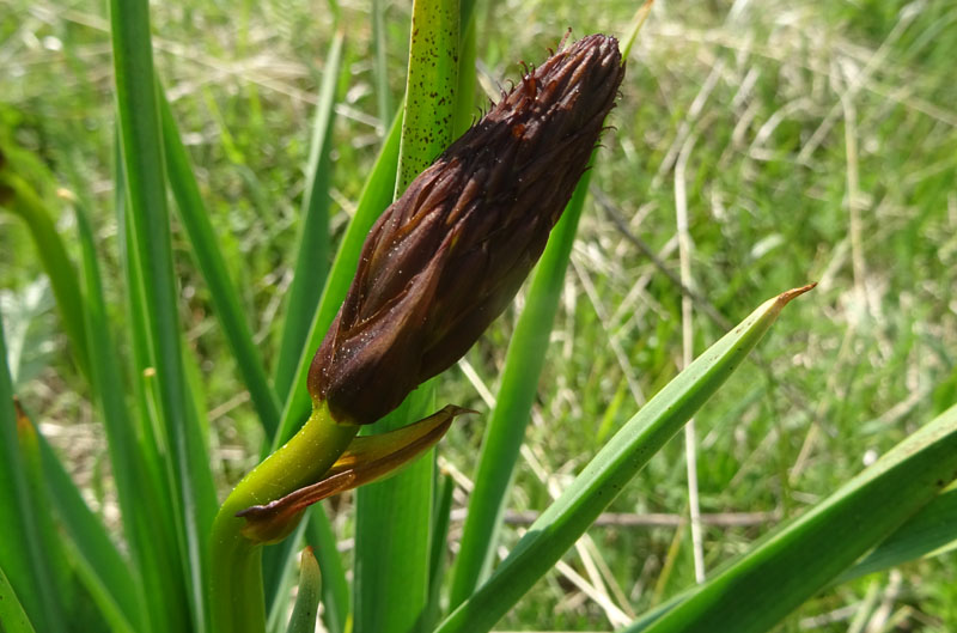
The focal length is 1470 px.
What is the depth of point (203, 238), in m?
0.27
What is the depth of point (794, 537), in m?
0.20
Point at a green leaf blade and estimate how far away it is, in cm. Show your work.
Location: (513, 405)
Endpoints: (456, 606), (589, 171)
Span in the image = sqrt((589 - 456)^2 + (606 - 171)^2) = 455 px
Physical span ≈ 7.8 cm
Distance from the camera = focal length * physical span / span in the image = 1470 * 7.8 / 455 = 25.2 cm
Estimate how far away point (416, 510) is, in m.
0.24
